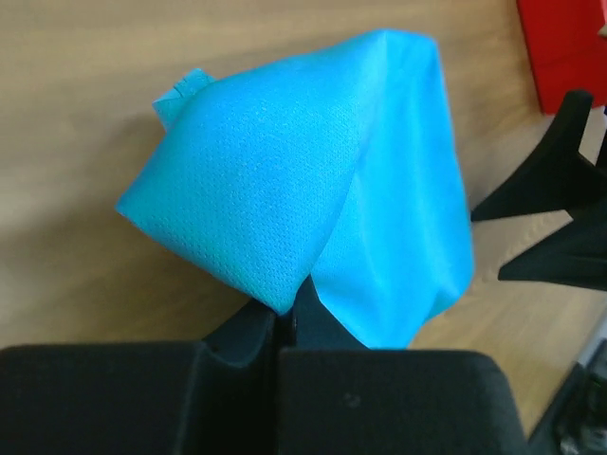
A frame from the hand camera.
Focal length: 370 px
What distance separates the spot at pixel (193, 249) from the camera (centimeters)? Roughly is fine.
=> It's 10 cm away.
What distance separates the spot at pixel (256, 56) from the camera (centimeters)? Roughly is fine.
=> It's 22 cm away.
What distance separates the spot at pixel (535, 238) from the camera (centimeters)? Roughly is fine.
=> It's 42 cm away.
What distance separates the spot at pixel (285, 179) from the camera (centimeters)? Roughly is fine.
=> It's 11 cm away.
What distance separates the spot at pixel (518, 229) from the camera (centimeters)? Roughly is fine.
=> It's 40 cm away.
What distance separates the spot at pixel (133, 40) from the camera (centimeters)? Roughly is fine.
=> It's 18 cm away.
